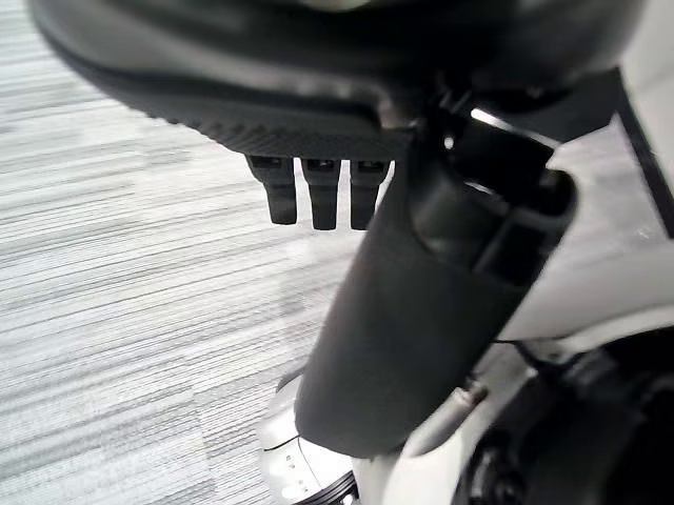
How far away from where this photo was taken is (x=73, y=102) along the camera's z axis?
0.656 m

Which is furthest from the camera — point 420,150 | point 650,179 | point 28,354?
point 650,179

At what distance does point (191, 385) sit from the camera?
54.7 cm

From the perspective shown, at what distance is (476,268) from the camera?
6.6 centimetres

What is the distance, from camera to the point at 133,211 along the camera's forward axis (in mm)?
613

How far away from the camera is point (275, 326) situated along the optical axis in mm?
589

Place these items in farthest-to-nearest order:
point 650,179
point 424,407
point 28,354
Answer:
point 650,179 > point 28,354 > point 424,407

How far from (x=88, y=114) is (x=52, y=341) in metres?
0.457

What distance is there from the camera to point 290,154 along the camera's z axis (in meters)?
0.077

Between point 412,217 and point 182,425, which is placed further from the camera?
point 182,425

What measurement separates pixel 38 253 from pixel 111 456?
14.84 inches

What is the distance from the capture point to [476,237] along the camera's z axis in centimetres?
6.3

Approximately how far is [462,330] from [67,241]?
0.747 m

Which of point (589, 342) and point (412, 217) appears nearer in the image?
point (412, 217)

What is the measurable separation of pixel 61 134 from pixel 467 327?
0.871 meters

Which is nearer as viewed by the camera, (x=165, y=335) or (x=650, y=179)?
(x=165, y=335)

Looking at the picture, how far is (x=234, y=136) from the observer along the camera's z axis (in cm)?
6.5

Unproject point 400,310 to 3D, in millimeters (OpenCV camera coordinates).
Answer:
(12, 11, 76)

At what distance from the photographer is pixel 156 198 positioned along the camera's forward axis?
62.7 centimetres

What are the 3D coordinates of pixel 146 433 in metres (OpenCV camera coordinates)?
(-0.333, 0.275, 0.518)

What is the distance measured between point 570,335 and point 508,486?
55 mm

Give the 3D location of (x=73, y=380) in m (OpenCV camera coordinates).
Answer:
(-0.459, 0.190, 0.523)

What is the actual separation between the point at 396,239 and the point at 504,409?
0.083 m
